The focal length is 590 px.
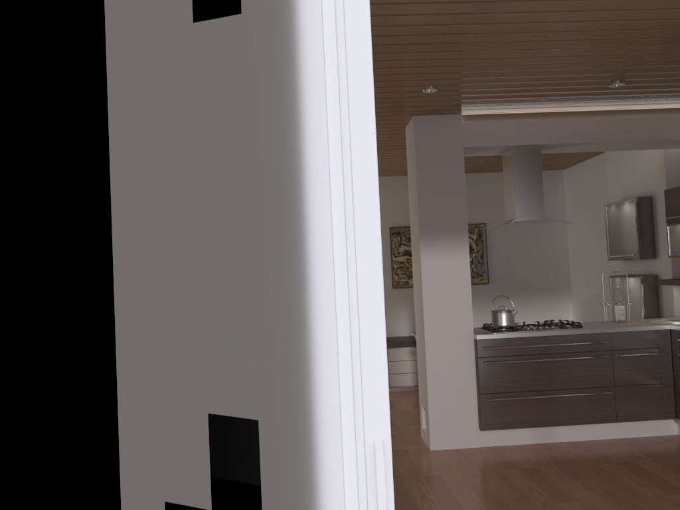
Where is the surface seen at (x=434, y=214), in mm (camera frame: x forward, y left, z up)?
(4775, -767, 331)

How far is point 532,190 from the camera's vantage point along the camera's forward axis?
4.90 metres

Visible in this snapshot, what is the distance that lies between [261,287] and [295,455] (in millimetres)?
362

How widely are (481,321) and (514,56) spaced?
15.5 feet

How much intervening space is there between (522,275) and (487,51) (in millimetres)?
4827

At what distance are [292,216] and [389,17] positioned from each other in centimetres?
203

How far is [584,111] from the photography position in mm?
4901

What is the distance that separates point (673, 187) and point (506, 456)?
9.70 ft

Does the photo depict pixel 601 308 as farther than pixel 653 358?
Yes

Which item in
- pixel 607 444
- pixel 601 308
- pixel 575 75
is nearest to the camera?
pixel 575 75

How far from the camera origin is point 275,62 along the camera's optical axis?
128cm

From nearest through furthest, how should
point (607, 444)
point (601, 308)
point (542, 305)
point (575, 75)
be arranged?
point (575, 75), point (607, 444), point (601, 308), point (542, 305)

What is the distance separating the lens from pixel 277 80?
50.1 inches

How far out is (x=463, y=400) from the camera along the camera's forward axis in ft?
15.5

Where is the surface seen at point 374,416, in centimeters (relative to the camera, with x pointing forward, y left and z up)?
(129, -8, -35)

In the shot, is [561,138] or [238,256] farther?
[561,138]

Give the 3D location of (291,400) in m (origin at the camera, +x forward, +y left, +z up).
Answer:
(1.25, 0.10, -0.31)

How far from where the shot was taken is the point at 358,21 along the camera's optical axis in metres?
1.32

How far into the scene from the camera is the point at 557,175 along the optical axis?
786 cm

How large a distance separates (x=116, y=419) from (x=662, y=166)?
557 cm

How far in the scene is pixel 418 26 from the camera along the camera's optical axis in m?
3.05

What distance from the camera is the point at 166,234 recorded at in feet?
4.10
